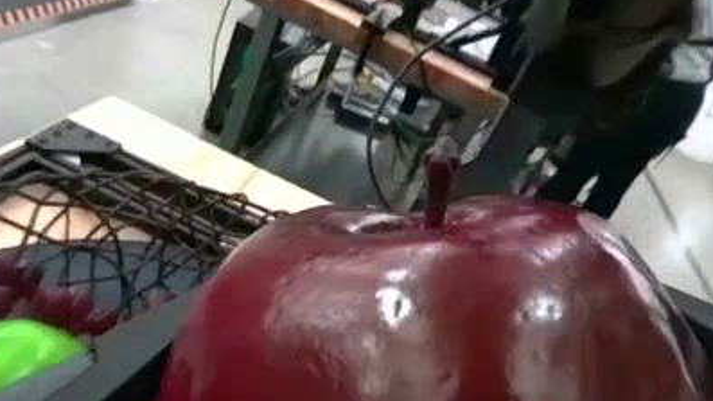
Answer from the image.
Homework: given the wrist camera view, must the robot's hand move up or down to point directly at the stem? Up
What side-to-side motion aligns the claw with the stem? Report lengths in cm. Left 0.4 cm
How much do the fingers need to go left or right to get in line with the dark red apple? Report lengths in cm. Left 0.5 cm
